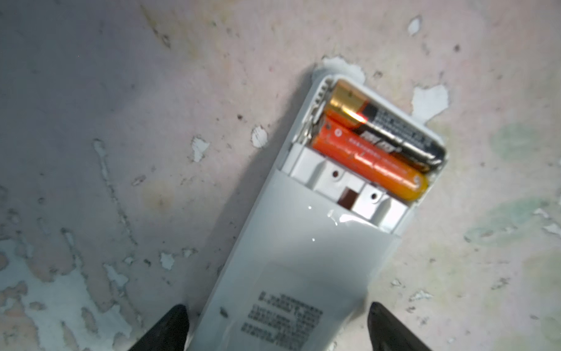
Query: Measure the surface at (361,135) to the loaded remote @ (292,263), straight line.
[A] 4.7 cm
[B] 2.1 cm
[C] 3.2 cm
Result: [A]
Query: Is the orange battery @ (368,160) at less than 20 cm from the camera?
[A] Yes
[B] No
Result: [A]
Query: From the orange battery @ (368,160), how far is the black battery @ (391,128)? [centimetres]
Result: 1.2 cm
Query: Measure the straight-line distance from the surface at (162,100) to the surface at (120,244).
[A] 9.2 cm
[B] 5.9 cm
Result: [B]
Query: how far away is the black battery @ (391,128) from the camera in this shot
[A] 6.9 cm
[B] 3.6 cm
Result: [A]
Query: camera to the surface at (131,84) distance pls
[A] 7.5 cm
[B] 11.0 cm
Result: [A]
